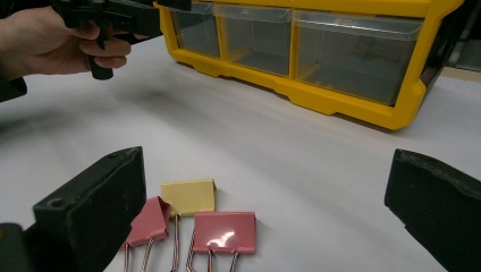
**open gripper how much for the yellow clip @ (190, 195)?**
2.6 centimeters

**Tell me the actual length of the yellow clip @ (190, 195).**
3.8 centimeters

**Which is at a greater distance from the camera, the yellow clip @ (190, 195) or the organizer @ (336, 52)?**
the organizer

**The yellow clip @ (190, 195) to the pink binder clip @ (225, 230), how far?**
4.1 centimeters

